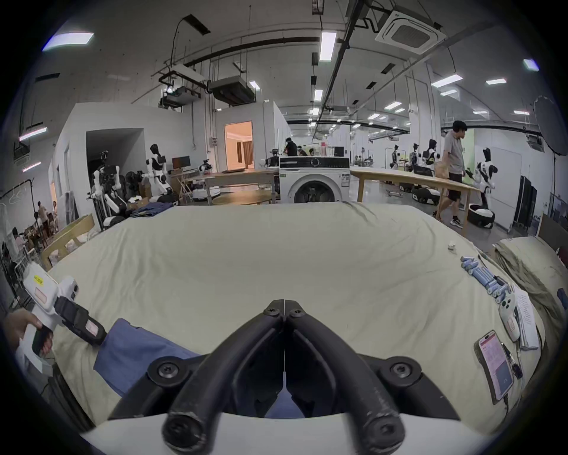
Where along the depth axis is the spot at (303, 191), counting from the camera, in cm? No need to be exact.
~140 centimetres

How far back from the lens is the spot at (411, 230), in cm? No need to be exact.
~55 centimetres

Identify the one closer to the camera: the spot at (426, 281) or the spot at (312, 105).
The spot at (426, 281)

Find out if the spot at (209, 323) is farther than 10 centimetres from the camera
Yes

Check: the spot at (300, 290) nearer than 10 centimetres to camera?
No

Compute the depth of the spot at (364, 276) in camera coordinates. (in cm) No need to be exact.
~35 centimetres

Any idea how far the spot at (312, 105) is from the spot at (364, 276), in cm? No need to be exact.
~886 centimetres

